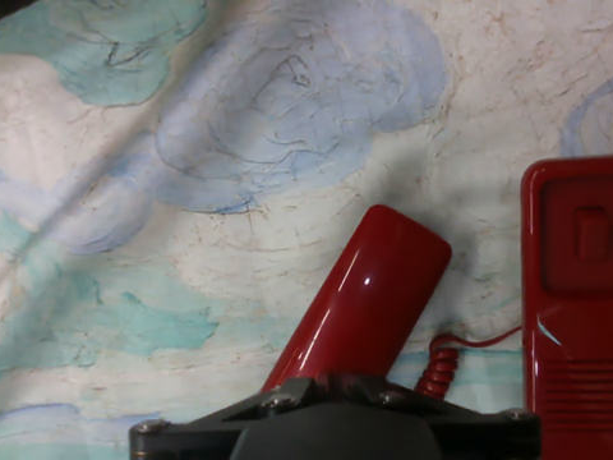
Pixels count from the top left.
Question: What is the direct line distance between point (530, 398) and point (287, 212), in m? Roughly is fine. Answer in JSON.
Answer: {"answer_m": 0.15}

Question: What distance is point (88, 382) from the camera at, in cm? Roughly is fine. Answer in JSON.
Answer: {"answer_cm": 32}

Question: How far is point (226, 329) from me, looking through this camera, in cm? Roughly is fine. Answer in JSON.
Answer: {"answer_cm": 31}

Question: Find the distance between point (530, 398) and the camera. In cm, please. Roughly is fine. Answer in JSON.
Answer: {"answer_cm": 26}

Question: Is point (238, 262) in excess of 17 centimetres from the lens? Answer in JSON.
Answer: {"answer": true}

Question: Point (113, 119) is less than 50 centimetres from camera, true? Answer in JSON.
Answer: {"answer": true}

